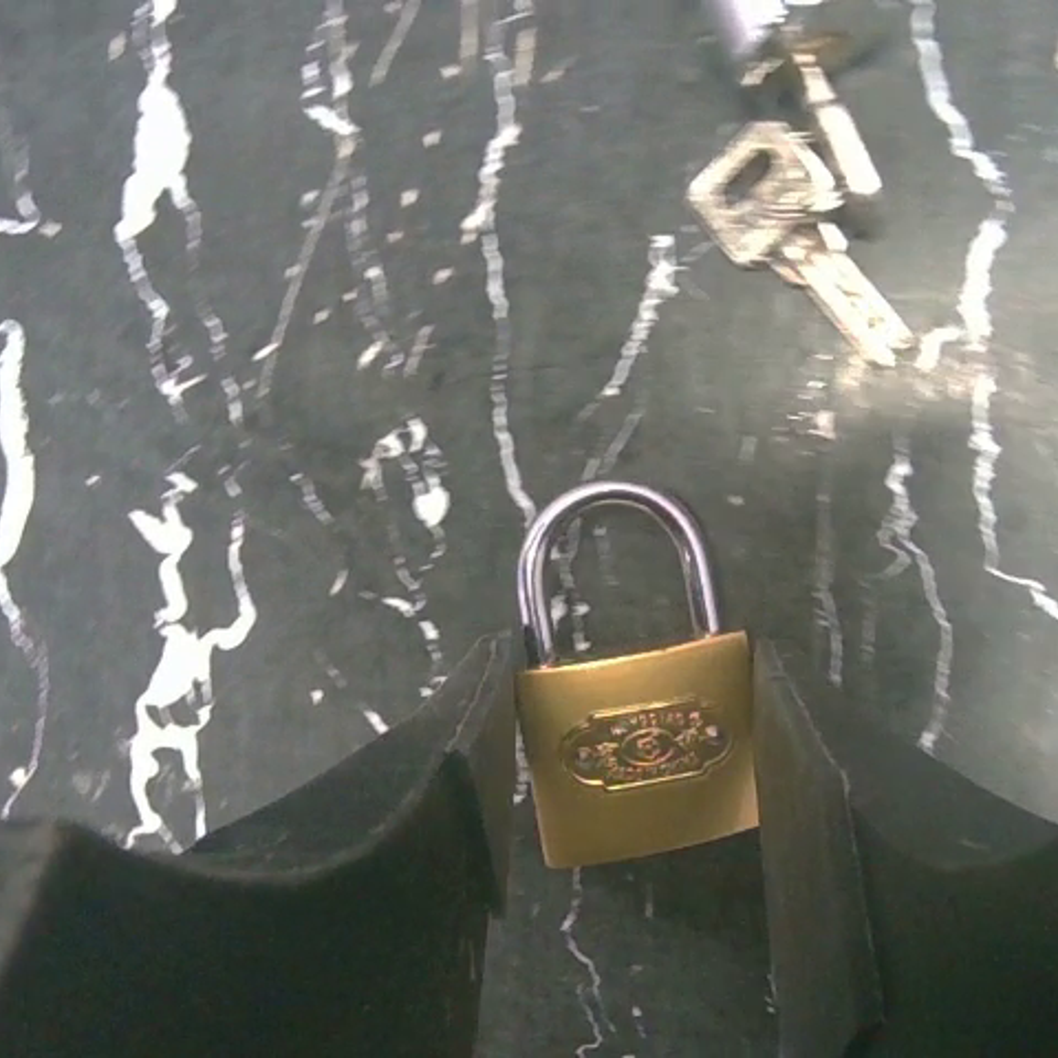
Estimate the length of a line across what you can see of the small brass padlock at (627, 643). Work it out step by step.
Physical size ≈ 5.9 cm
Edge pixels: (601, 484), (662, 849)
Apparent size = sqrt((662 - 601)^2 + (849 - 484)^2) = 370 px
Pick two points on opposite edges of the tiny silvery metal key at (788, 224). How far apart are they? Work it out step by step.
Physical size ≈ 4.1 cm
Edge pixels: (725, 150), (897, 351)
Apparent size = sqrt((897 - 725)^2 + (351 - 150)^2) = 265 px
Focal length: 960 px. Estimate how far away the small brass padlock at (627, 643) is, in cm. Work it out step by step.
Depth = focal length * physical size / apparent size = 960 * 5.9 / 370 = 15.3 cm
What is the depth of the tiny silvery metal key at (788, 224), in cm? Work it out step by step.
Depth = focal length * physical size / apparent size = 960 * 4.1 / 265 = 14.9 cm
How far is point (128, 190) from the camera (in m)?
0.178
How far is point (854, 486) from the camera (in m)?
0.149
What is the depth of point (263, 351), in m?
0.174
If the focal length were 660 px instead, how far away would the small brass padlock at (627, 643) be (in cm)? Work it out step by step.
Depth = focal length * physical size / apparent size = 660 * 5.9 / 370 = 10.5 cm
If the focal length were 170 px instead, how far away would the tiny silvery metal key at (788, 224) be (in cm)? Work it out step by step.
Depth = focal length * physical size / apparent size = 170 * 4.1 / 265 = 2.6 cm
